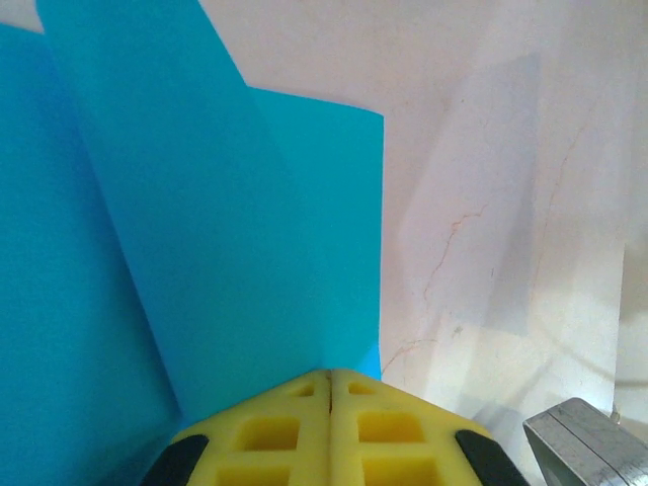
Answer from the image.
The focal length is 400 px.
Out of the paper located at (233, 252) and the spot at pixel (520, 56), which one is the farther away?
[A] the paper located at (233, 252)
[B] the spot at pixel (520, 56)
[B]
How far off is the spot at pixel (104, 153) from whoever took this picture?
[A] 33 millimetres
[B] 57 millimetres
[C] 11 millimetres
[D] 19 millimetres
[B]
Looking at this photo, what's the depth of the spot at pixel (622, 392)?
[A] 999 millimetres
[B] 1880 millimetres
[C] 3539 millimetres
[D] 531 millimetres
[D]
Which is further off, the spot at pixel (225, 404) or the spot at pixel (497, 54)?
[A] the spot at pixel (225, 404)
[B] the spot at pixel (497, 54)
[B]
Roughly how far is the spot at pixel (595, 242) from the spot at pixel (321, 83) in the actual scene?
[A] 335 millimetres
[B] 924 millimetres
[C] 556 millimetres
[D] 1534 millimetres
[A]
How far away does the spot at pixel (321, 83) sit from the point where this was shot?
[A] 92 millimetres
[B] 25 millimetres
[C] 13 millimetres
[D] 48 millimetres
[A]
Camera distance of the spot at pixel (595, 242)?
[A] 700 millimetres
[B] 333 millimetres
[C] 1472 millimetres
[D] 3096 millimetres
[B]
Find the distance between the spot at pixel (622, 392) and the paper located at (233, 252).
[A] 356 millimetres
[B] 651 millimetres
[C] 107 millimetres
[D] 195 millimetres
[B]
